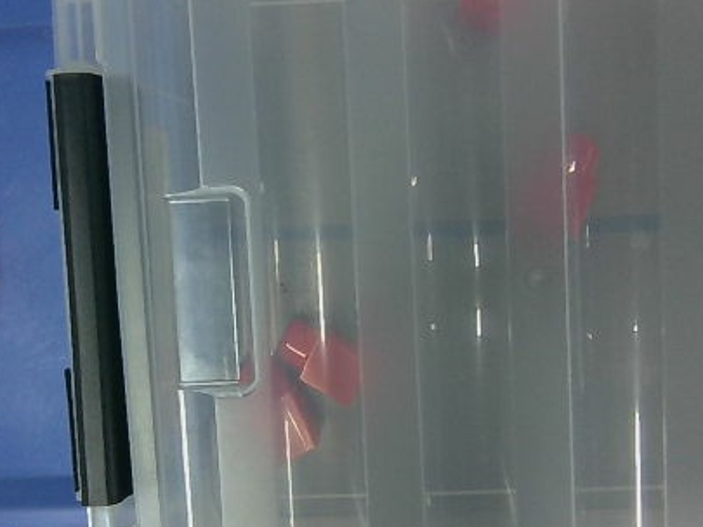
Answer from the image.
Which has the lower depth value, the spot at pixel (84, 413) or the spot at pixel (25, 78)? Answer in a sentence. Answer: Comparing the spot at pixel (84, 413) and the spot at pixel (25, 78), the smaller distance from the camera belongs to the spot at pixel (84, 413).
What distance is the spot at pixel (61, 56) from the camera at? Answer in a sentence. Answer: The spot at pixel (61, 56) has a depth from the camera of 29.2 cm.
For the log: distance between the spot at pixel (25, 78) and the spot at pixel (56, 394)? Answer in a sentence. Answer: distance from the spot at pixel (25, 78) to the spot at pixel (56, 394) is roughly 19.5 cm
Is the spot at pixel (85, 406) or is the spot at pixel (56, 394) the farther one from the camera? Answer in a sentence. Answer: Between the spot at pixel (85, 406) and the spot at pixel (56, 394), the greater distance from the camera belongs to the spot at pixel (56, 394).
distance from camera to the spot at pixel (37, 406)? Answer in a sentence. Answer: The camera is separated from the spot at pixel (37, 406) by 49.5 cm.
